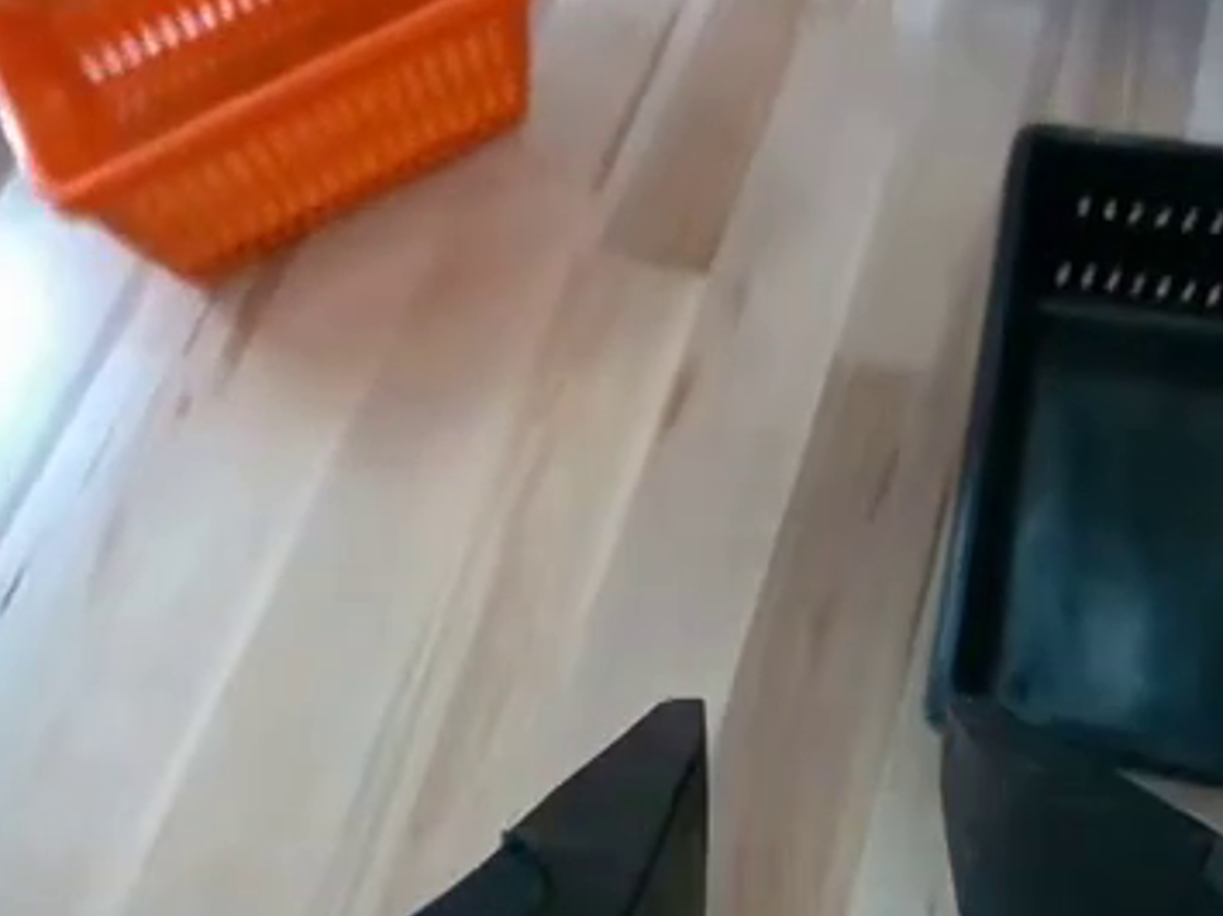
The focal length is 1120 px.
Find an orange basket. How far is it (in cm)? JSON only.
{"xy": [287, 98], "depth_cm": 31.1}
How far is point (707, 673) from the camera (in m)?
0.300
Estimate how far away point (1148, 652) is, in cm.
29.1
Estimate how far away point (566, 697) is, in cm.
30.0
